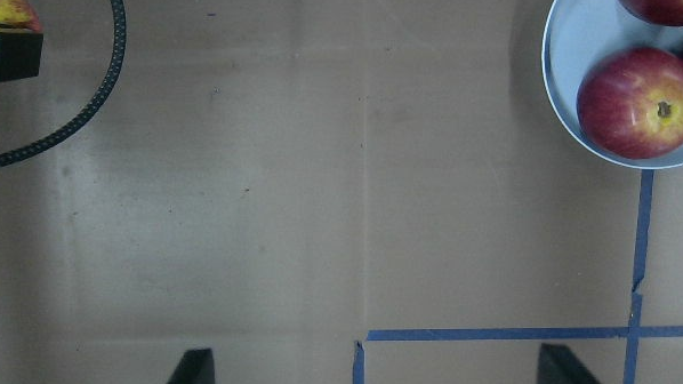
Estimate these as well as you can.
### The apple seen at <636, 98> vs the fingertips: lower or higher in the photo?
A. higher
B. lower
A. higher

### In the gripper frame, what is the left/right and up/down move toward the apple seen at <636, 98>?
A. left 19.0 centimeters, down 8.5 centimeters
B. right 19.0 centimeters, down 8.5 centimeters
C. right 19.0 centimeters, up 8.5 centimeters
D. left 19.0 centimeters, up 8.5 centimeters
C. right 19.0 centimeters, up 8.5 centimeters

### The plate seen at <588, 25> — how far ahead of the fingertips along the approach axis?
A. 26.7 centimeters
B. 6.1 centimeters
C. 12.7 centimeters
A. 26.7 centimeters

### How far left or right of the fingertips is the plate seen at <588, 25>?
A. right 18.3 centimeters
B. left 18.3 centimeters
A. right 18.3 centimeters

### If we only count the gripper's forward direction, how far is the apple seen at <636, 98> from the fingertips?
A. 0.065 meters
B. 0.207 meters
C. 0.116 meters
B. 0.207 meters

